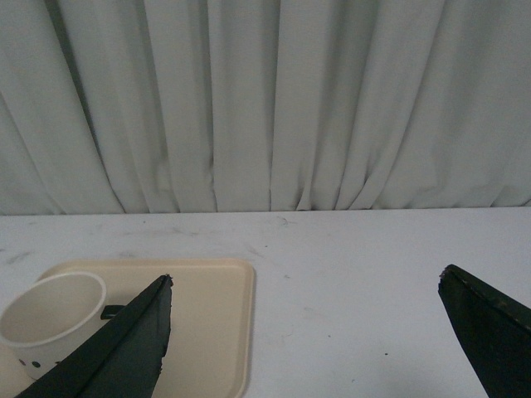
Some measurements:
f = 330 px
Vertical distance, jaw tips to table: 268 millimetres
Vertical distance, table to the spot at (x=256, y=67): 265 millimetres
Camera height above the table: 339 millimetres
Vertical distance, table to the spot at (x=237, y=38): 304 millimetres
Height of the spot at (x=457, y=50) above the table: 281 millimetres
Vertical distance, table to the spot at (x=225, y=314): 0 millimetres
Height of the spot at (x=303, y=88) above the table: 238 millimetres
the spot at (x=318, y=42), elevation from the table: 297 millimetres
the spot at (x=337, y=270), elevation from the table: 0 millimetres
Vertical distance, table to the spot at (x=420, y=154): 123 millimetres
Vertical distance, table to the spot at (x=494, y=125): 172 millimetres
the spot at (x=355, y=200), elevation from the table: 28 millimetres
